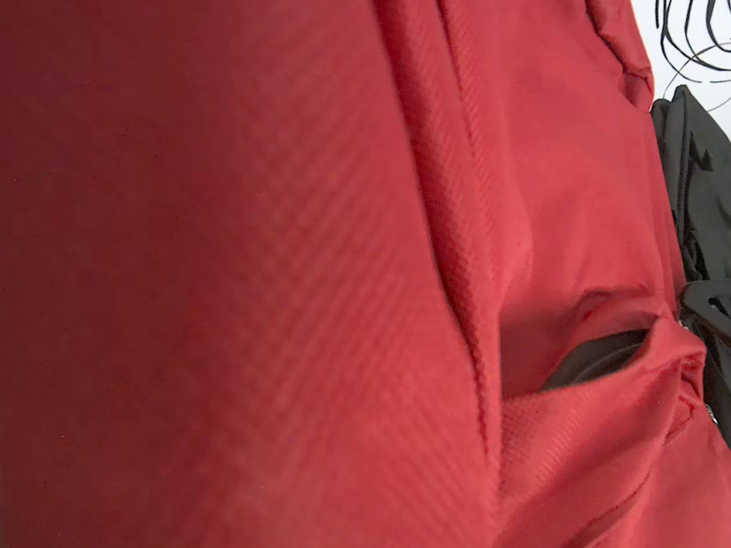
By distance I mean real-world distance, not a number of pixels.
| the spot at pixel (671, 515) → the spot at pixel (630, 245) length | 11.6 cm. |
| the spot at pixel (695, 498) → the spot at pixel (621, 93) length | 20.0 cm. |
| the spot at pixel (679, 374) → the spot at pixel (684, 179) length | 27.2 cm. |
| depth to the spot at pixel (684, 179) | 34.2 cm. |
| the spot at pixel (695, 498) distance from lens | 14.1 cm. |
